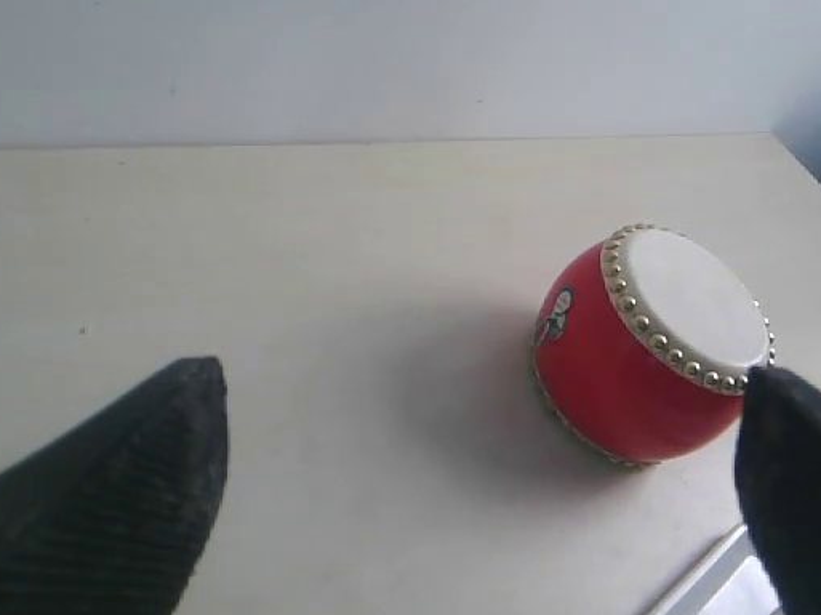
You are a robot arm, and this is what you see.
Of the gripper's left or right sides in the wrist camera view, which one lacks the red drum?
left

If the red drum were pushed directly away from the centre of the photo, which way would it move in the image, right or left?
right

